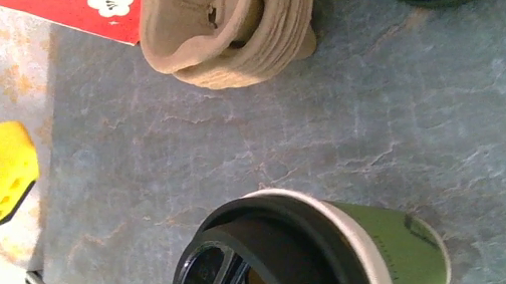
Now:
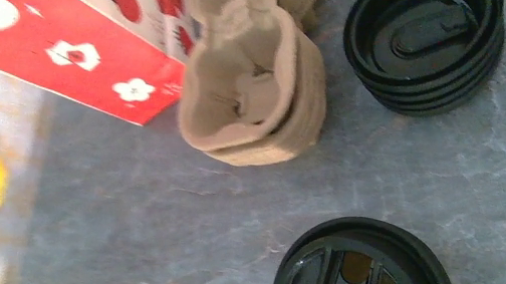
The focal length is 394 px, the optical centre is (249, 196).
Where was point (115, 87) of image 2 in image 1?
[90, 2]
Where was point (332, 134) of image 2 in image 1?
[333, 42]
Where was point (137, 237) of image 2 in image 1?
[138, 170]
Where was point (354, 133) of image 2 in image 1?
[359, 39]
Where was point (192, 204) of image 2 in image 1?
[186, 133]
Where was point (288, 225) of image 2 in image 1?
[282, 157]
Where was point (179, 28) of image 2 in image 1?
out of view
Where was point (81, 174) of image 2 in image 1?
[87, 103]
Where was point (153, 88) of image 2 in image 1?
out of view
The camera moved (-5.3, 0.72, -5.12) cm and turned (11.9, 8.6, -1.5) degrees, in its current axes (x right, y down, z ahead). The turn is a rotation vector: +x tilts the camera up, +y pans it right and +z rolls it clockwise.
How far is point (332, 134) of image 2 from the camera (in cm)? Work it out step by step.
In image 1: (333, 42)
Lens distortion: small
Corrected for the turn = (333, 42) rotated by (-11.9, -8.6, 1.5) degrees = (272, 134)
Disparity in x = 272 − 332 = -60 px
Pixels from centre = 272 − 249 = 23 px
Depth = (focal length × move right − pixels from centre × move ahead) / disparity = (394 × (-5.3) − 23 × (-5.12)) / (-60) = (-2088.2 − (-117.76)) / (-60) = -1970.44 / (-60) = 32.8 cm
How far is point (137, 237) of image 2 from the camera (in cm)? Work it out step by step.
In image 1: (138, 170)
Lens distortion: small
Corrected for the turn = (138, 170) rotated by (-11.9, -8.6, 1.5) degrees = (69, 249)
Disparity in x = 69 − 137 = -68 px
Pixels from centre = 69 − 249 = -180 px
Depth = (focal length × move right − pixels from centre × move ahead) / disparity = (394 × (-5.3) − (-180) × (-5.12)) / (-68) = (-2088.2 − 921.6) / (-68) = -3009.8 / (-68) = 44.3 cm
